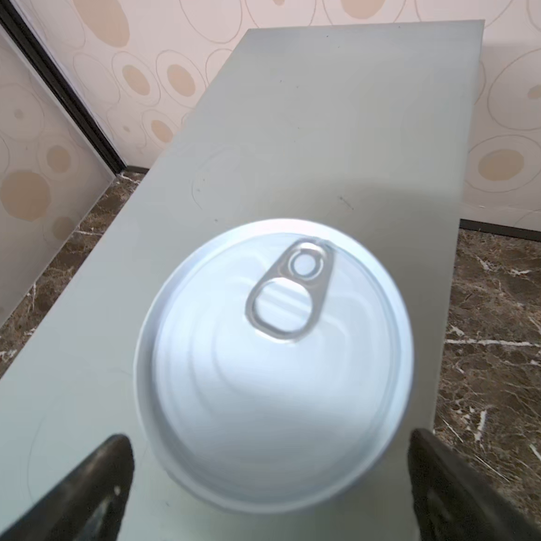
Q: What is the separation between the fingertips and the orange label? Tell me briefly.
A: My estimate: 51 millimeters.
